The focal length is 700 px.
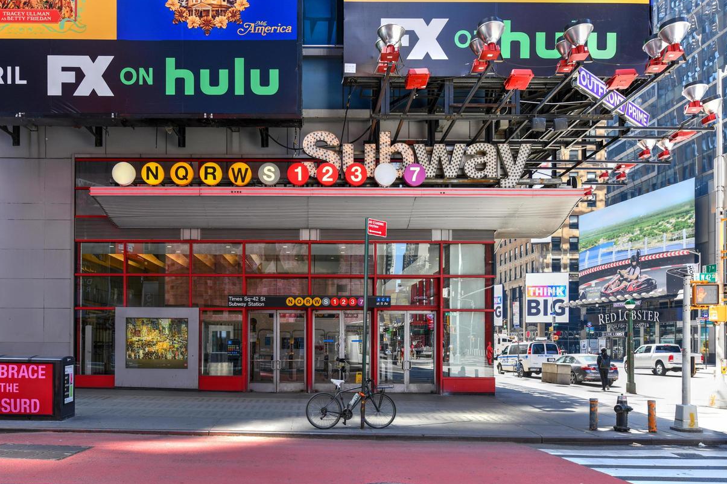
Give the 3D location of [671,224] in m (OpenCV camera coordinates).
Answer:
(31.70, -1.78, 73.33)

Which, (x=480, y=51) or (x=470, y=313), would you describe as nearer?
(x=480, y=51)

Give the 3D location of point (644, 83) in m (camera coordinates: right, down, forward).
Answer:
(7.64, -4.30, 19.46)

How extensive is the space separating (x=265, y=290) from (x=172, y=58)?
734cm

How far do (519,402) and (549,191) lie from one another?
6205 millimetres

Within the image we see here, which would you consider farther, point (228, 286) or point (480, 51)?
point (228, 286)

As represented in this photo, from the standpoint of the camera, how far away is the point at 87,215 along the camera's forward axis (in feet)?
70.4

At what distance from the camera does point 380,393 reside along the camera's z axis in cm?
1501

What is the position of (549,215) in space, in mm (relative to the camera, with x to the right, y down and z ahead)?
(5616, -795, 21356)

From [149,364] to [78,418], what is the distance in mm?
6288

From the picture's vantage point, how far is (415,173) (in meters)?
19.9

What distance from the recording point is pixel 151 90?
62.2 ft

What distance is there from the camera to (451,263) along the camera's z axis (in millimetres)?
22032

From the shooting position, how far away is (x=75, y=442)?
1258 centimetres

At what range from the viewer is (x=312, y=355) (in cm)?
2155

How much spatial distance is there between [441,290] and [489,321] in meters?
1.81

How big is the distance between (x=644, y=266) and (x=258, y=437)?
71.3 metres

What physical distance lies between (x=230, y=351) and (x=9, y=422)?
803 centimetres

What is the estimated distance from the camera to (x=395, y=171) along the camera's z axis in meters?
20.0

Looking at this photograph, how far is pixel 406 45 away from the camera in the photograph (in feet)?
62.4
